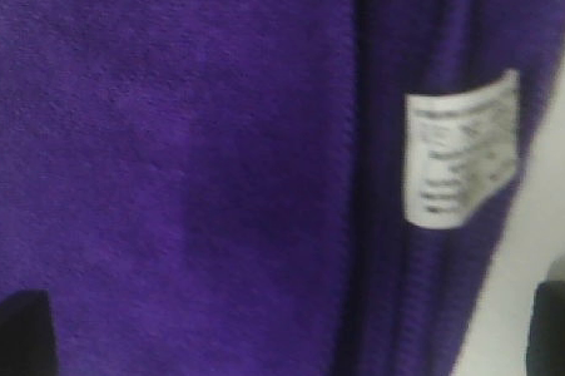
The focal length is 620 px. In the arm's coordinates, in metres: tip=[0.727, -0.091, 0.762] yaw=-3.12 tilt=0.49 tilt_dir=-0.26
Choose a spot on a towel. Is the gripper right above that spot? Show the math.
Towel: at (165, 167)
Where the gripper would land: (305, 317)
Error right in the picture ≈ -0.035 m
Error up in the picture ≈ 0.026 m
Picture right, in the arm's axes = (cos(yaw), sin(yaw)) = (cos(-3.12), sin(-3.12)) = (-1.000, -0.022)
Picture up, in the arm's axes = (-sin(yaw), cos(yaw)) = (0.022, -1.000)
Move = error right · picture right + error up · picture up = -0.035 · (-1.000, -0.022) + 0.026 · (0.022, -1.000) = (0.036, -0.025) m
New position = tip + move = (0.727, -0.091) + (0.036, -0.025) = (0.763, -0.116) m
Length of the move = √(0.036² + (-0.025)²) = 0.044 m
Lined up (within 0.02 m)? 0.044 ≥ 0.02, so no
